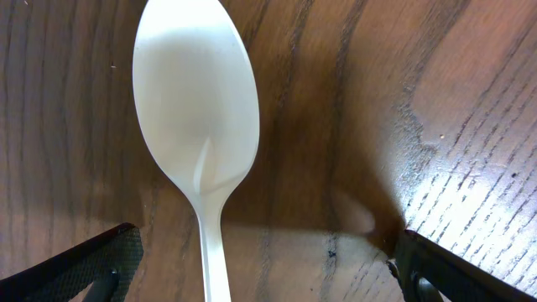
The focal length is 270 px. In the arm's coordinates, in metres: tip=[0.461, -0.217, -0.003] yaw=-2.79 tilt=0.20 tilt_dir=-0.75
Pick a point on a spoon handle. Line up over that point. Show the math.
Spoon handle: at (213, 259)
Spot straight below the gripper: (267, 239)
Error right in the picture ≈ -0.021 m
Error up in the picture ≈ -0.010 m
Picture right, in the arm's axes = (cos(yaw), sin(yaw)) = (cos(-2.79), sin(-2.79)) = (-0.939, -0.344)
Picture up, in the arm's axes = (-sin(yaw), cos(yaw)) = (0.344, -0.939)
Move = error right × picture right + error up × picture up = -0.021 × (-0.939, -0.344) + (-0.010) × (0.344, -0.939) = (0.016, 0.017) m
Goal = tip + move = (0.461, -0.217) + (0.016, 0.017) = (0.477, -0.200) m
Distance to move = √(0.016² + 0.017²) = 0.023 m
Lined up already (within 0.02 m)? 0.023 ≥ 0.02, so no
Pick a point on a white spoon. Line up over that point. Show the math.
White spoon: at (193, 75)
Spot straight below the gripper: (267, 239)
Error right in the picture ≈ -0.022 m
Error up in the picture ≈ 0.059 m
Picture right, in the arm's axes = (cos(yaw), sin(yaw)) = (cos(-2.79), sin(-2.79)) = (-0.939, -0.344)
Picture up, in the arm's axes = (-sin(yaw), cos(yaw)) = (0.344, -0.939)
Move = error right × picture right + error up × picture up = -0.022 × (-0.939, -0.344) + 0.059 × (0.344, -0.939) = (0.041, -0.048) m
Goal = tip + move = (0.461, -0.217) + (0.041, -0.048) = (0.502, -0.265) m
Distance to move = √(0.041² + (-0.048)²) = 0.063 m
Lined up already (within 0.02 m)? 0.063 ≥ 0.02, so no
